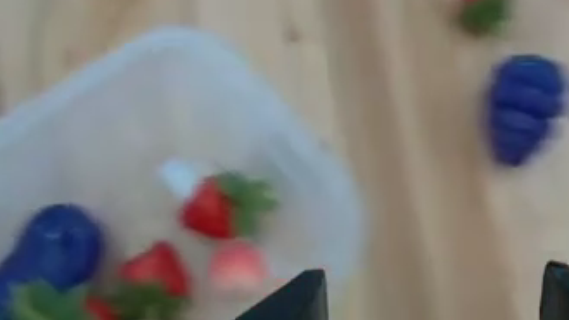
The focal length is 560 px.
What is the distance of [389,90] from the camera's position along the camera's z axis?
13.34 inches

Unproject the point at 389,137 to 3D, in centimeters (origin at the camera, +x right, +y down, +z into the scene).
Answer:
(6.3, -1.3, 32.8)

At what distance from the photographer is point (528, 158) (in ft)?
1.030

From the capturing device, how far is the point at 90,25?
0.336 meters

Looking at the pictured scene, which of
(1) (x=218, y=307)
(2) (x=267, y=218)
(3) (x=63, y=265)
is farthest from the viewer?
(2) (x=267, y=218)

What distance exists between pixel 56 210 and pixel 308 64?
158 millimetres

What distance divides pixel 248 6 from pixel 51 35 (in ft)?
0.355

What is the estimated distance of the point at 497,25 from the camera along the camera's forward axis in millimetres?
342

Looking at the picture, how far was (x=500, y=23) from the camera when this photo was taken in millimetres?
343

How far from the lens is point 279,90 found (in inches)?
13.09

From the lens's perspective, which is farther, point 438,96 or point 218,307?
point 438,96

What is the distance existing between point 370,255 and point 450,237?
4.9cm

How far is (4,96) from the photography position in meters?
0.318

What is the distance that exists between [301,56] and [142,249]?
0.142 meters

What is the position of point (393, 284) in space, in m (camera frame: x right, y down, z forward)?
(0.060, 0.068, 0.299)

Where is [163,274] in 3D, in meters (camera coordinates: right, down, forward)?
(-0.054, 0.052, 0.265)

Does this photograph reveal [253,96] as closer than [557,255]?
Yes

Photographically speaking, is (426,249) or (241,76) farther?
(426,249)

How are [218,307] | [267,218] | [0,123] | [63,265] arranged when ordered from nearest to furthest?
[0,123]
[63,265]
[218,307]
[267,218]

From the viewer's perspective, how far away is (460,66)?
1.144 ft

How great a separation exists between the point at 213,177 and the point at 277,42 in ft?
0.343

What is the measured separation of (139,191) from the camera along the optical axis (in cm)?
30.5

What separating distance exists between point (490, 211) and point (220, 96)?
0.172 meters
